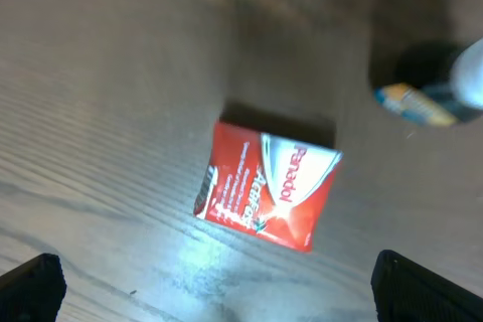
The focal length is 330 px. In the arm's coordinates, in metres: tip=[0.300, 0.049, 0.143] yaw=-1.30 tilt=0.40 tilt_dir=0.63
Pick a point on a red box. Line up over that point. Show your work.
Red box: at (269, 178)
Going straight down, the gripper lands at: (235, 189)
Error right in the picture ≈ 0.022 m
Error up in the picture ≈ 0.007 m
Picture right, in the arm's axes = (cos(yaw), sin(yaw)) = (cos(-1.30), sin(-1.30)) = (0.267, -0.964)
Picture up, in the arm's axes = (-sin(yaw), cos(yaw)) = (0.964, 0.267)
Move = error right × picture right + error up × picture up = 0.022 × (0.267, -0.964) + 0.007 × (0.964, 0.267) = (0.013, -0.019) m
Target = tip + move = (0.300, 0.049) + (0.013, -0.019) = (0.313, 0.030) m
Length of the move = √(0.013² + (-0.019)²) = 0.023 m
Already lined up (within 0.02 m)? 0.023 ≥ 0.02, so no
